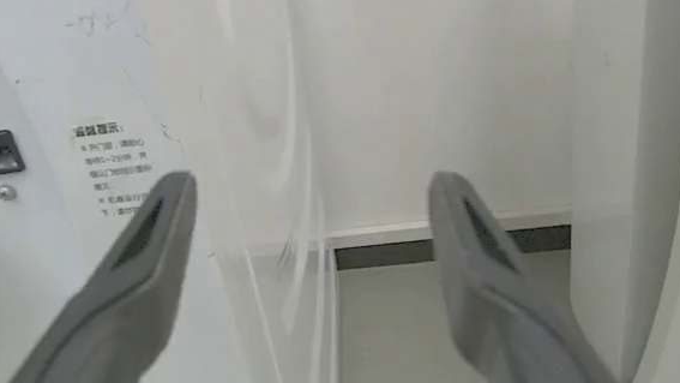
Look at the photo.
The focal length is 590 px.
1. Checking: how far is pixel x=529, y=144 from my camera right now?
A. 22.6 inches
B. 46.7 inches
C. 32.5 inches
C
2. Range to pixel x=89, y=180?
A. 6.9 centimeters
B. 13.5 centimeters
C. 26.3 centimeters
C
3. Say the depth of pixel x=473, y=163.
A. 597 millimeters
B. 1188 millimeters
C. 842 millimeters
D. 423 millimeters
C
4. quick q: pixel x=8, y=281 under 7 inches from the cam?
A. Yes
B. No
B
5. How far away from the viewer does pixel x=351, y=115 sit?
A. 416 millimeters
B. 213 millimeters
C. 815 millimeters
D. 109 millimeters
C
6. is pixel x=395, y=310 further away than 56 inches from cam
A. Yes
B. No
B
